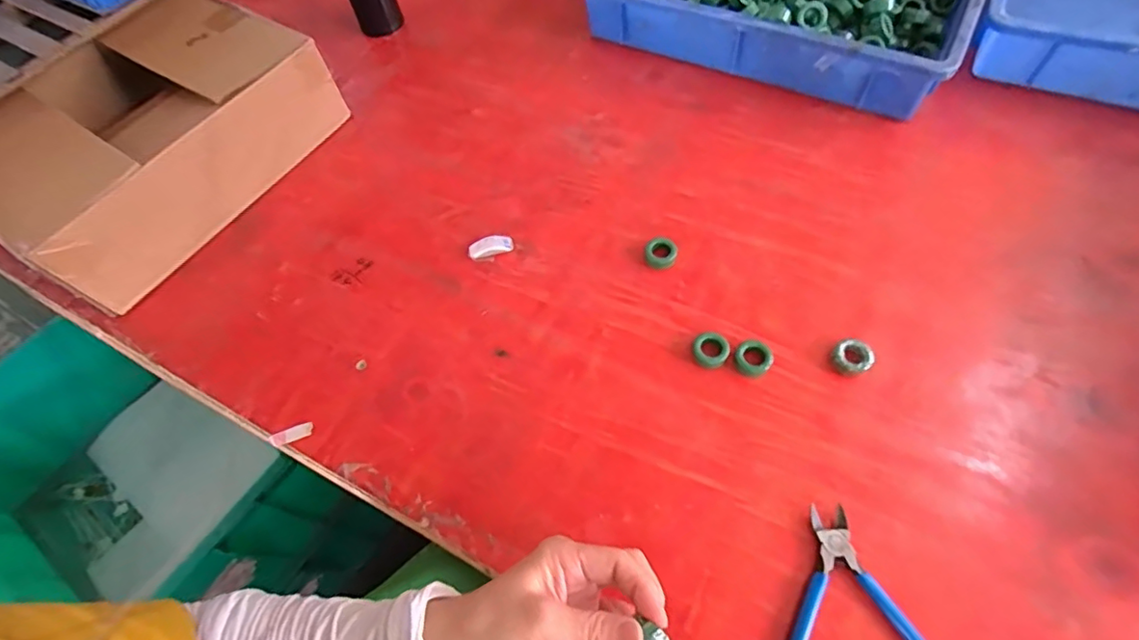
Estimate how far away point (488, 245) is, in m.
0.57
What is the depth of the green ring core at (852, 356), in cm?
48.0
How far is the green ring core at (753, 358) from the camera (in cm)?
48.8
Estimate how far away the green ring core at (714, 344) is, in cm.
49.4
